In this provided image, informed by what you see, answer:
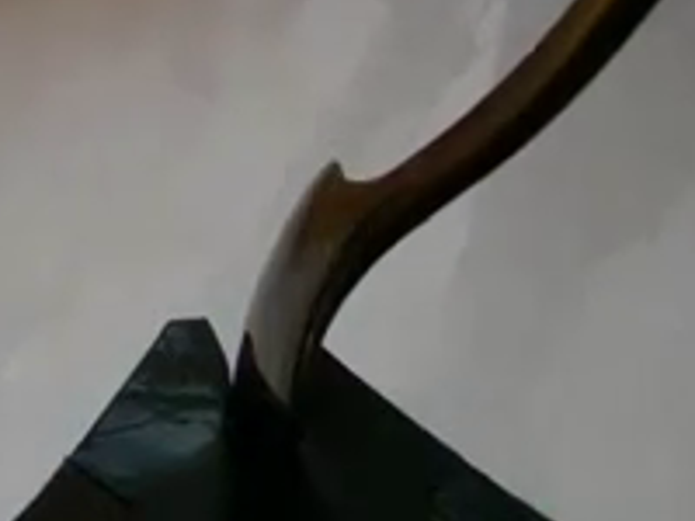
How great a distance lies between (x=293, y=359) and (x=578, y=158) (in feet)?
0.801

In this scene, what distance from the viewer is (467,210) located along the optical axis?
0.304 metres

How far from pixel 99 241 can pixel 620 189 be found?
140 millimetres

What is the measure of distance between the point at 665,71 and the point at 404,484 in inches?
12.18

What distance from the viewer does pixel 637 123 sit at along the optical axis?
342 millimetres

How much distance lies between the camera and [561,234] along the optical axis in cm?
30.4

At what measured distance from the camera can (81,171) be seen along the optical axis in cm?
28.7

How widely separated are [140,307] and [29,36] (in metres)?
0.110

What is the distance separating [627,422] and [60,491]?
21.1 centimetres

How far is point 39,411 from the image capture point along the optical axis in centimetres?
23.5

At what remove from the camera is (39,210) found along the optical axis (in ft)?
0.903

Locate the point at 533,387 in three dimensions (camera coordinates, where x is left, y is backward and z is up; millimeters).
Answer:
(-39, -267, -28)

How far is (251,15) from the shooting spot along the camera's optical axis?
1.142 feet

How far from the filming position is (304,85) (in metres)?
0.329

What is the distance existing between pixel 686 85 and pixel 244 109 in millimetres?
134

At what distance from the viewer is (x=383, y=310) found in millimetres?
274

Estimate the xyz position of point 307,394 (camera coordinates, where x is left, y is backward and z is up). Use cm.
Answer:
(0.3, -8.8, -1.0)

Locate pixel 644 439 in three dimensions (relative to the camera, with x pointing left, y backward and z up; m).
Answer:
(-0.061, -0.264, -0.038)
